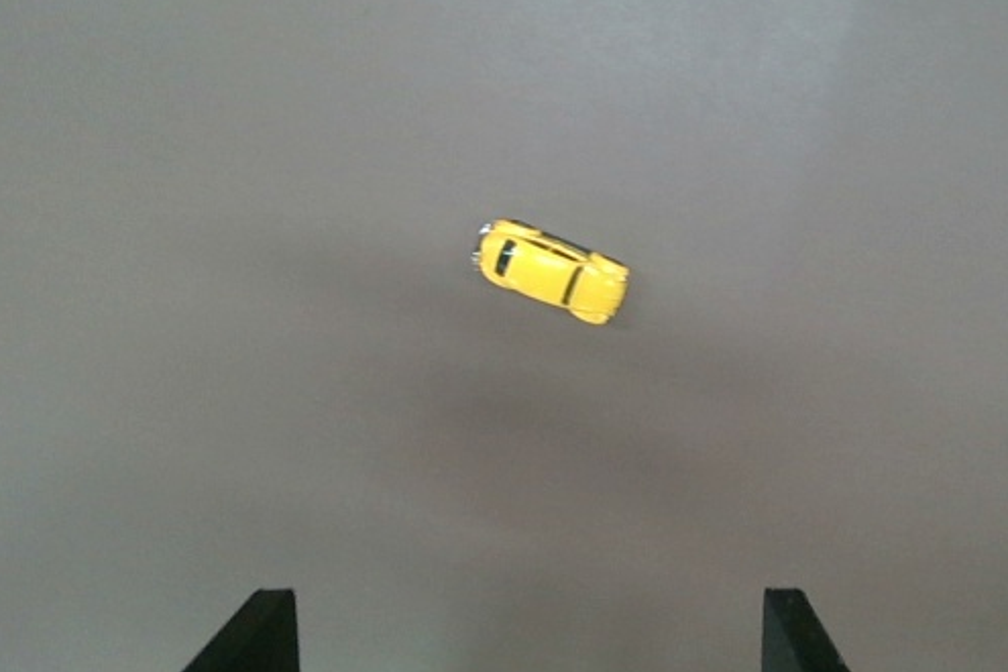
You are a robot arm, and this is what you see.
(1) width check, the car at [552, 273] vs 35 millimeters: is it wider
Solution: yes
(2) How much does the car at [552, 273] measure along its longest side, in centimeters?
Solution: about 11.0 centimeters
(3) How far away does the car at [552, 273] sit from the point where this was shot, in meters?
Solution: about 0.538 meters
